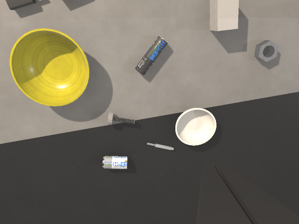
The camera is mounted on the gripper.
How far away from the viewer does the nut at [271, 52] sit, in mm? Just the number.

413

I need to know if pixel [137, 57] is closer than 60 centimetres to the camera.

yes

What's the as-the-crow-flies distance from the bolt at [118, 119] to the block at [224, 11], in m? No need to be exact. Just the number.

0.26

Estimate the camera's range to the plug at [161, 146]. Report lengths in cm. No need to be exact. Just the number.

48

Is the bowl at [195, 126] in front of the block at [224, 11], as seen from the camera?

no

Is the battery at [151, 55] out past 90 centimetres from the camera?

no

